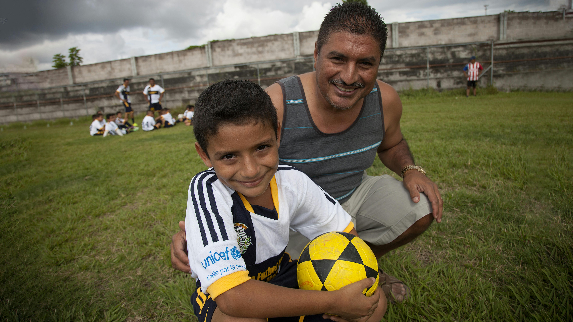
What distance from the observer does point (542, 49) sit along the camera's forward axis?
45.4ft

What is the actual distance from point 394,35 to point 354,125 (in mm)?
16733

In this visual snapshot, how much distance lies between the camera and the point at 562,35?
1502cm

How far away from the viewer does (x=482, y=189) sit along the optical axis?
3197mm

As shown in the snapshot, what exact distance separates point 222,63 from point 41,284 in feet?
59.0

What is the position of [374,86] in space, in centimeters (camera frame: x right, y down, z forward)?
(67, -57, 227)

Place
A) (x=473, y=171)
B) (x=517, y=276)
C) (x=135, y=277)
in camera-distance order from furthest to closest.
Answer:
(x=473, y=171), (x=135, y=277), (x=517, y=276)

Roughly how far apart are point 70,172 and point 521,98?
44.6 feet

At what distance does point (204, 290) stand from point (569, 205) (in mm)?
3169

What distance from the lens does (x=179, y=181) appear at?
434 cm

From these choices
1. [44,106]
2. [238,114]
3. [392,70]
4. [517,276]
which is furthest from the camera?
[44,106]

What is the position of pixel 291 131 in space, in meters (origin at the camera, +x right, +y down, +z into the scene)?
(0.04, -0.20, 2.07)

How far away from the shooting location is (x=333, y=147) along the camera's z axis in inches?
83.3

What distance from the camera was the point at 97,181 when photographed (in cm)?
468

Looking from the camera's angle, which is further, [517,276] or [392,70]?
[392,70]

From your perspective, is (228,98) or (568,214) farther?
(568,214)

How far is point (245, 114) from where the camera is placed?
1.36 m

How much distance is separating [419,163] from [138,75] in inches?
794

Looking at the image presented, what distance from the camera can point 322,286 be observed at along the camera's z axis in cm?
146

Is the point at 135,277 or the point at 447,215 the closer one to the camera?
the point at 135,277

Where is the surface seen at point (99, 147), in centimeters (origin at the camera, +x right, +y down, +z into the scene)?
(-500, -37, 798)

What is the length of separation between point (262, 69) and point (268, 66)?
0.37 meters

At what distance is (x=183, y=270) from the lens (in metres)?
1.62
